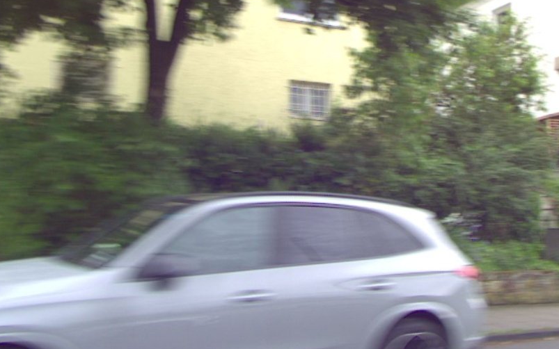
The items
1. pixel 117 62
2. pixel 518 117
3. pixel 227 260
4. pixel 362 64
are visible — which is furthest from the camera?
pixel 117 62

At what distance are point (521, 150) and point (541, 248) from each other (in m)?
1.96

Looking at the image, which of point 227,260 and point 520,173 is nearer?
point 227,260

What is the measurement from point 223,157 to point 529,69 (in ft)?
27.8

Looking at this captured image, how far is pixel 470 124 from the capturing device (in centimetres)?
1490

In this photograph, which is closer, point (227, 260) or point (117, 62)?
point (227, 260)

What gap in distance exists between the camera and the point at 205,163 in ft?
37.8

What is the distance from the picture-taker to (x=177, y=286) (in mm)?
4278

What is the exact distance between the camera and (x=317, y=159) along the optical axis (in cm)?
1199

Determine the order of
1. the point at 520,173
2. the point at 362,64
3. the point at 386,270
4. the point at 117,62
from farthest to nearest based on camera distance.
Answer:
the point at 117,62, the point at 520,173, the point at 362,64, the point at 386,270

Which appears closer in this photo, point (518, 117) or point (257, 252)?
point (257, 252)

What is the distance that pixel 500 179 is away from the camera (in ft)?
41.3

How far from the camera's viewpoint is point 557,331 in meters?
8.23

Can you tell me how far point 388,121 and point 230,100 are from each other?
18.0 feet

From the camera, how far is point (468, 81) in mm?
15832

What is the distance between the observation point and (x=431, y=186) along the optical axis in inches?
488

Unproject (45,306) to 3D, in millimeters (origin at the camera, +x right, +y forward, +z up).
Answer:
(-1285, 3806, -706)

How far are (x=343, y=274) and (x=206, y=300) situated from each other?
103 centimetres

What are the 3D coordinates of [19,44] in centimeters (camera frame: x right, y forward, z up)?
(-534, 1459, 256)

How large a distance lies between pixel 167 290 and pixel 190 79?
12278 mm

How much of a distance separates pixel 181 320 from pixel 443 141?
36.6ft

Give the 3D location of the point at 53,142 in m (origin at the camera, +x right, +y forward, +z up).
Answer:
(-2.52, 7.86, 0.34)

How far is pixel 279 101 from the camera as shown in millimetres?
16994
